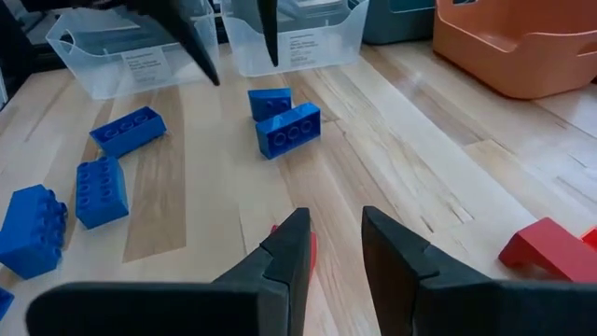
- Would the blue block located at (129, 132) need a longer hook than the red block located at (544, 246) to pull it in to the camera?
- yes
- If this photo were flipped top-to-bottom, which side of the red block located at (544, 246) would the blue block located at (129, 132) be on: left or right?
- left
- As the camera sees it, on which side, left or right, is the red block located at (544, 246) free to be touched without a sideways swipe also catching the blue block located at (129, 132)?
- right
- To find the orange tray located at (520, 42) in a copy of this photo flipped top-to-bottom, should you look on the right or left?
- right
